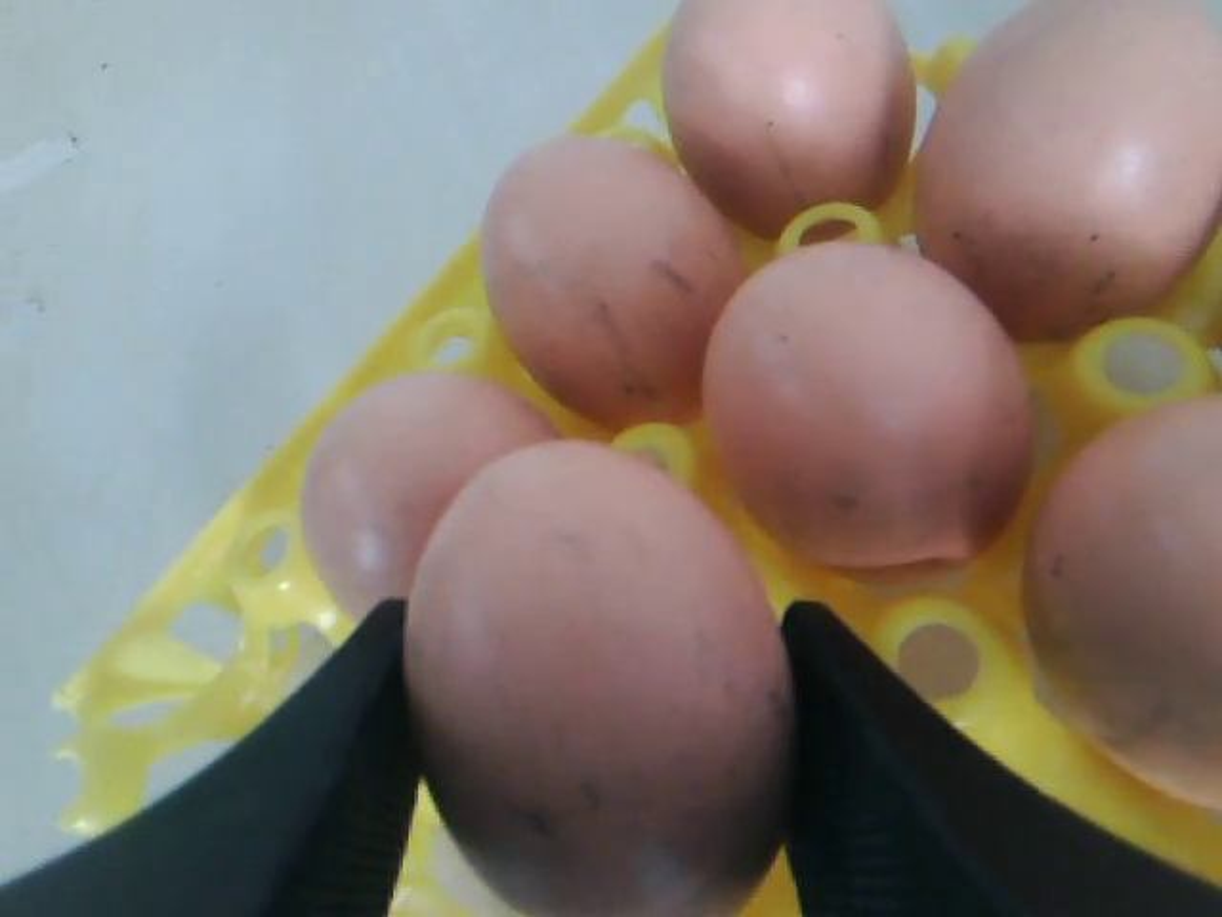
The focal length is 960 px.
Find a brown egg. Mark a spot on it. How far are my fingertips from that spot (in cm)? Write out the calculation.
Where the fingertips would meet: pixel (608, 689), depth ≈ 12.0 cm
Brown egg: pixel (596, 669), depth ≈ 8.7 cm
Ahead = object depth − fingertip depth = 8.7 − 12.0 = -3.3 cm
Right of the fingertips ≈ -0.1 cm
Down from the fingertips ≈ -1.1 cm
Straight-line distance = √(ahead² + right² + down²) = √((-3.3)² + (-0.1)² + (-1.1)²) = 3.5 cm
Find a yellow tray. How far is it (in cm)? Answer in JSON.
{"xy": [212, 660], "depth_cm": 18.7}
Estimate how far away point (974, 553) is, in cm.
12.3
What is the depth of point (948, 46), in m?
0.162
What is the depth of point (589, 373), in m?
0.149
